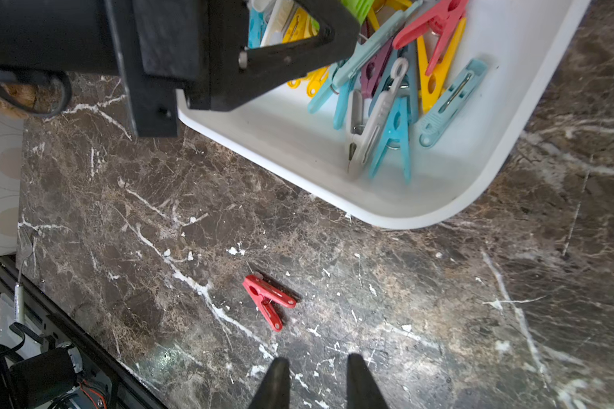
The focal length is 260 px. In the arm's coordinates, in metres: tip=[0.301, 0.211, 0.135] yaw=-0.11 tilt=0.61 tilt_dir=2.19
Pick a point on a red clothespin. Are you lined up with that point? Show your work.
Red clothespin: at (441, 19)
Where the gripper would land if lowered vertically: (384, 285)
Error right in the image ≈ 0.038 m
Error up in the image ≈ 0.169 m
Image right, in the arm's axes = (cos(yaw), sin(yaw)) = (cos(-0.11), sin(-0.11)) = (0.994, -0.110)
Image up, in the arm's axes = (-sin(yaw), cos(yaw)) = (0.110, 0.994)
Move = error right × image right + error up × image up = 0.038 × (0.994, -0.110) + 0.169 × (0.110, 0.994) = (0.056, 0.164) m
New position = tip + move = (0.301, 0.211) + (0.056, 0.164) = (0.357, 0.375) m
Length of the move = √(0.056² + 0.164²) = 0.173 m
Lined up (within 0.02 m)? 0.173 ≥ 0.02, so no
